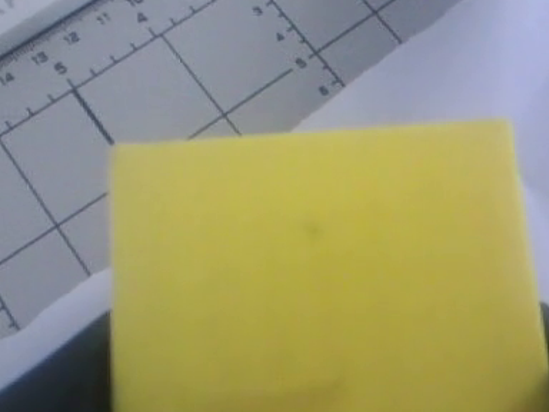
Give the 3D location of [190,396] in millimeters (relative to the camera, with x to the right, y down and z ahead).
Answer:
(-11, 25, 92)

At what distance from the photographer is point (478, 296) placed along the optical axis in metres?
0.10

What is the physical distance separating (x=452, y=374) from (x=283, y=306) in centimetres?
2.5

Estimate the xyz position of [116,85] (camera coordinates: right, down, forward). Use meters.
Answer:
(-0.042, -0.032, 0.188)

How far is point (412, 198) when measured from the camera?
0.10m

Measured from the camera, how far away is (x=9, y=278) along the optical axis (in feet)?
0.57

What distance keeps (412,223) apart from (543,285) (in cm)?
7.6

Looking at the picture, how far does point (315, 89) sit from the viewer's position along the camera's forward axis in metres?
0.18

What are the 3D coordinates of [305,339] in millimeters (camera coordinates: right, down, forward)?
(4, 18, 93)

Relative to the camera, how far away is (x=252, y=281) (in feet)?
0.32

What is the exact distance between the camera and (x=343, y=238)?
99 millimetres

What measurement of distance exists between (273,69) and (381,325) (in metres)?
0.11

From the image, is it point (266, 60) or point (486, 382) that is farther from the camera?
point (266, 60)

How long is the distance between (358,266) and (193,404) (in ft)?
0.10

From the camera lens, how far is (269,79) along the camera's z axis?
7.31 inches

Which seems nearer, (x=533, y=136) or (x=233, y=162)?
(x=233, y=162)

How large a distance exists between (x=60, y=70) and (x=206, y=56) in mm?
39

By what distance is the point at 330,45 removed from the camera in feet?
0.61

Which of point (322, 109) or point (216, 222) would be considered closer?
point (216, 222)

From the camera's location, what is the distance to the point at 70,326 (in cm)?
16.7

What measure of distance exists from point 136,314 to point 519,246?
5.6cm
